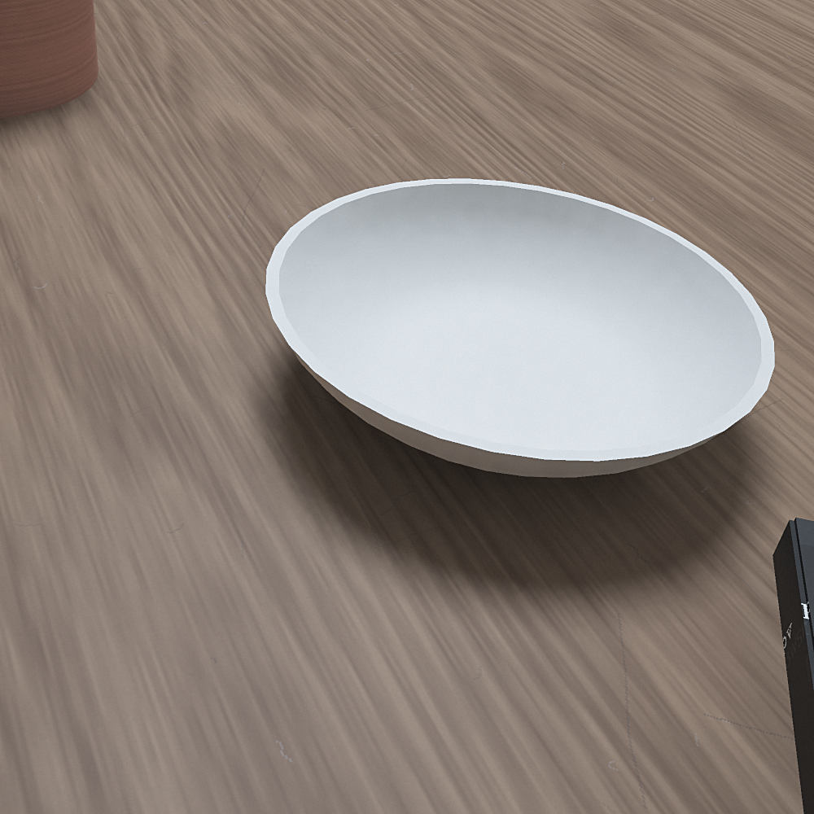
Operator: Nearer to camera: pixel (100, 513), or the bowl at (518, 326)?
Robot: Pixel (100, 513).
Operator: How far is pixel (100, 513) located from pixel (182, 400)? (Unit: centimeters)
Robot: About 4 cm.
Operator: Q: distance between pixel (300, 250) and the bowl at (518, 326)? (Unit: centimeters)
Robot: About 6 cm.
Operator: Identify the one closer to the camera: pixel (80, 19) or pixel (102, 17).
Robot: Pixel (80, 19).
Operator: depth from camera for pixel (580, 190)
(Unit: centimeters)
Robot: About 36 cm.
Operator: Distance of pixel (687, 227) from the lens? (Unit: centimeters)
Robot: About 34 cm.
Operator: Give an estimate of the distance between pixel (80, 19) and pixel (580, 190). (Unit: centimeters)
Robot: About 18 cm.
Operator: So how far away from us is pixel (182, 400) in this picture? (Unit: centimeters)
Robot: About 24 cm.
